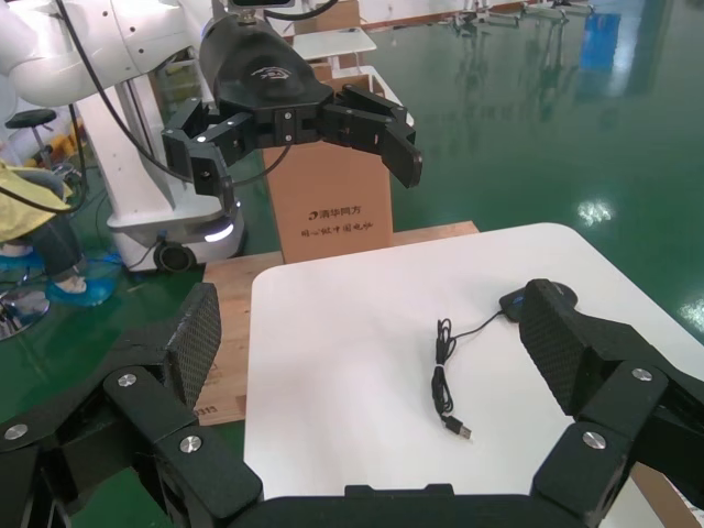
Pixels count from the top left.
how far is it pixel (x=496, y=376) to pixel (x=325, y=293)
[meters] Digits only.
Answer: 0.254
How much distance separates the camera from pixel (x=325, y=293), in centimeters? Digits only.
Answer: 66.7
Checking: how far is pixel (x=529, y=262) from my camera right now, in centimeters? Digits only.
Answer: 68.4
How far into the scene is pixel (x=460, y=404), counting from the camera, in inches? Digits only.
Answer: 20.0
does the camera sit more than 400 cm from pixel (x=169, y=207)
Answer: No.
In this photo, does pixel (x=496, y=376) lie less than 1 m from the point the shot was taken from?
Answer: Yes.
